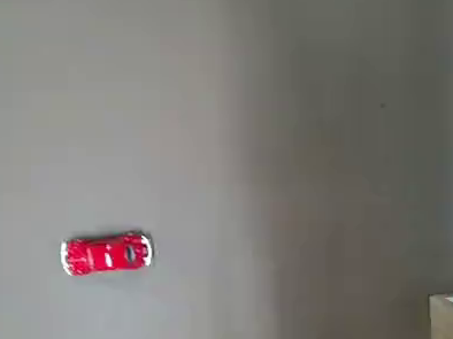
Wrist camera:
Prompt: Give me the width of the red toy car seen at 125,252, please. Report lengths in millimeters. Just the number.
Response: 42

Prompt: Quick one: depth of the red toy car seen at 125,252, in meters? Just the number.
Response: 0.574

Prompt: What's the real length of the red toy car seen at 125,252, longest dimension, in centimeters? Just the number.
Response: 12.0

